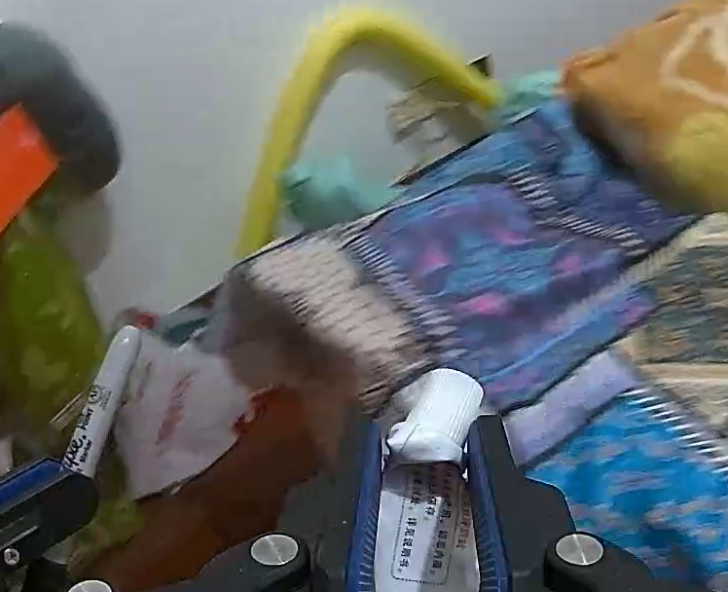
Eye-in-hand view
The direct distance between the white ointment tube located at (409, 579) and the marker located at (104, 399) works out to 4.8 in.
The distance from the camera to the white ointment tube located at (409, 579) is 4.5 in.
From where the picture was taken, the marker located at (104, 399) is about 7.3 in away.
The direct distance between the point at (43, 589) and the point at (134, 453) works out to 35.5 in.
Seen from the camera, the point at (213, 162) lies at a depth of 45.8 in.
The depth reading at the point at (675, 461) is 14.5 in.
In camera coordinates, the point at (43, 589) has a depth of 6.1 in.
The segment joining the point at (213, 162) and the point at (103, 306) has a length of 14.7 in.
